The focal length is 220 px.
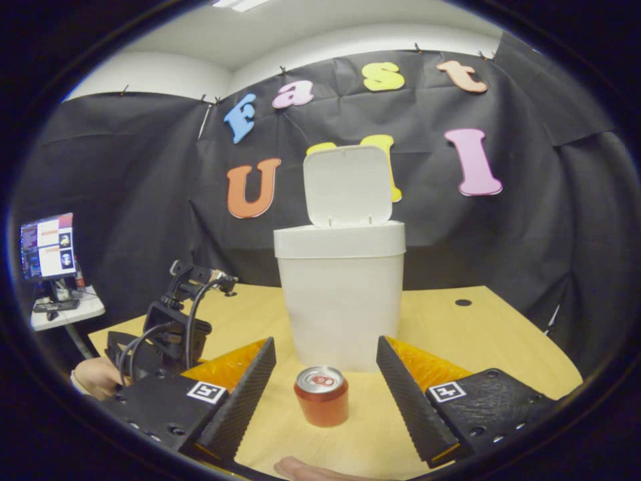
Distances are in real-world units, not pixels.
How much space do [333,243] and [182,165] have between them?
1.183 meters

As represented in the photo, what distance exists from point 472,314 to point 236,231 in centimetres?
104.0

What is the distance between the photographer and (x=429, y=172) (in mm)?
658

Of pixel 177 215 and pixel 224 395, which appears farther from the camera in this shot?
pixel 177 215

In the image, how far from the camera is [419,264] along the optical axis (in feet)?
2.319

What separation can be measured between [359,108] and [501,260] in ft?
2.957

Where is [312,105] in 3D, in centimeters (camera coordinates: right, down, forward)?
(-4.8, -73.7, 82.8)

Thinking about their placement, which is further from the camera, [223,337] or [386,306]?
[223,337]

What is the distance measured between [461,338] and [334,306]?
0.330 meters

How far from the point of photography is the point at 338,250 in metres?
0.290

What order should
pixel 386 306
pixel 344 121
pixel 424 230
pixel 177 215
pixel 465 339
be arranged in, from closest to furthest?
pixel 386 306 → pixel 465 339 → pixel 424 230 → pixel 344 121 → pixel 177 215

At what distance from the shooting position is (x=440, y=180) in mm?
640

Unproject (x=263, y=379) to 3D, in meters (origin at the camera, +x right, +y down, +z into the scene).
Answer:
(-0.038, 0.101, 0.106)

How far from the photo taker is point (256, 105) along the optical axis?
944 millimetres

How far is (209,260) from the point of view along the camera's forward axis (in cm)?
108.9

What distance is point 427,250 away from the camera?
2.259 ft

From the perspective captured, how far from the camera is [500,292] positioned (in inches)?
22.51

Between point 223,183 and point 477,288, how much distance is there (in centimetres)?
129.2

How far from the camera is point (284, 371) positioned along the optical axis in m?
0.333

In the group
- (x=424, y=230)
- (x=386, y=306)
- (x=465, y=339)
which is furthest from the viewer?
(x=424, y=230)

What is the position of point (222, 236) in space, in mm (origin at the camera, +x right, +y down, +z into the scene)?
(-516, -29, 1034)

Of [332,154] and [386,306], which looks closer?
[386,306]

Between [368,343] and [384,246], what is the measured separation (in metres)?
0.185
